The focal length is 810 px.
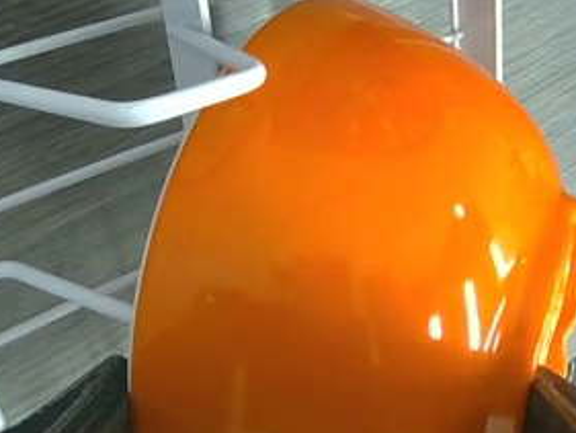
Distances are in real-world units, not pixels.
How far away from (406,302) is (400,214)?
1.3 cm

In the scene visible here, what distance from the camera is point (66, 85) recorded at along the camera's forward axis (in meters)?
0.203

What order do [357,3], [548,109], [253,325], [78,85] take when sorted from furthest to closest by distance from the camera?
[548,109]
[78,85]
[357,3]
[253,325]

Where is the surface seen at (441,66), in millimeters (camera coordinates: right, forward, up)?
(26, 134, 25)

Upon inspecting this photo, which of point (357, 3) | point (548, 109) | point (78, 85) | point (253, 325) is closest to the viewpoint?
point (253, 325)

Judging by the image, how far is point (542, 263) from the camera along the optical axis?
0.128 m

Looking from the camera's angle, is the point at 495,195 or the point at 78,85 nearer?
the point at 495,195

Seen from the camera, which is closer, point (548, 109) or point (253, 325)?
point (253, 325)

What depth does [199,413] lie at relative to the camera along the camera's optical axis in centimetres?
12.2

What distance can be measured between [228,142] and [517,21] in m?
0.211

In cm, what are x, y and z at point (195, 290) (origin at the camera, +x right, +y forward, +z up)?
(-1.3, 12.1, -1.1)

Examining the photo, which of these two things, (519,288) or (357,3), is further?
(357,3)

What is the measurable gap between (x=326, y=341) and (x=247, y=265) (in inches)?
0.64

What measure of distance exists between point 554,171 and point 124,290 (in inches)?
5.16

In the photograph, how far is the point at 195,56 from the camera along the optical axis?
0.477 ft

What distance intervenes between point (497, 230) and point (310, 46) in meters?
0.042

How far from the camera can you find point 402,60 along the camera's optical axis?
0.131 metres

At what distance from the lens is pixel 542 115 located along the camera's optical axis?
33.1 centimetres

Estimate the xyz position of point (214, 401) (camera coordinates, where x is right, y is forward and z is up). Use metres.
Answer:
(-0.011, 0.121, -0.028)

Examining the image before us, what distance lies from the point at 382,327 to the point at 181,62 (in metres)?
0.065

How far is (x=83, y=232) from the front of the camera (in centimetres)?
21.8

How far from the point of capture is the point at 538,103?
12.83 inches

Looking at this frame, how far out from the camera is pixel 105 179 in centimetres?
21.8
